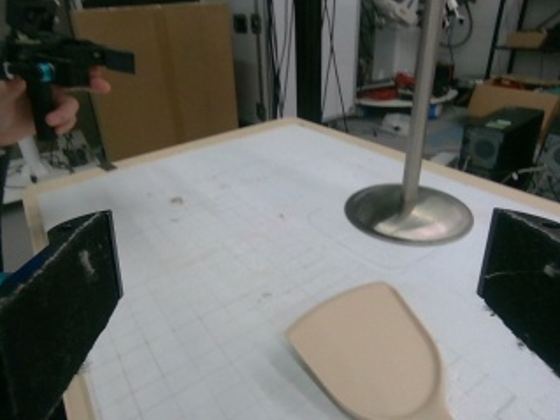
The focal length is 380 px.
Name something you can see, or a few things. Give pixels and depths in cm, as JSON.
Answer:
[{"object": "blade", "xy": [369, 359], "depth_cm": 27.3}]

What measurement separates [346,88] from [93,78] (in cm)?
230.1

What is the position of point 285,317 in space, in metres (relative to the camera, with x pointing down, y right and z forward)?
(0.093, 0.004, 0.331)

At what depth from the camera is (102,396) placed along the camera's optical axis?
0.269 m

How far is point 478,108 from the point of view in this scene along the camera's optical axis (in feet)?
8.415

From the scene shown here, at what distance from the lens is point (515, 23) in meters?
3.003

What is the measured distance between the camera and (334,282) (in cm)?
37.0

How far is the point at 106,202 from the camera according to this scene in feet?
1.770

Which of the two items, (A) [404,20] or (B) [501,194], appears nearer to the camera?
(B) [501,194]

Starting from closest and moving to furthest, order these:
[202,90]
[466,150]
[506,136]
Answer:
[506,136]
[466,150]
[202,90]

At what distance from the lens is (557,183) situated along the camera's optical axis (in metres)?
1.579

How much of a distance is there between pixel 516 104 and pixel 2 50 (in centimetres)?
263.6

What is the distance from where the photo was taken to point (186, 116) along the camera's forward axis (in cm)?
201.5

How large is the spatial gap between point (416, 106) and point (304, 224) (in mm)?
179

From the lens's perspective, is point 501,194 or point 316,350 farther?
point 501,194

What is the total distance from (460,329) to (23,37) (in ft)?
1.654

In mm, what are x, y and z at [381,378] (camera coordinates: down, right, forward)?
(115, 69, 265)

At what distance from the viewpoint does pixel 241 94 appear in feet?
7.996
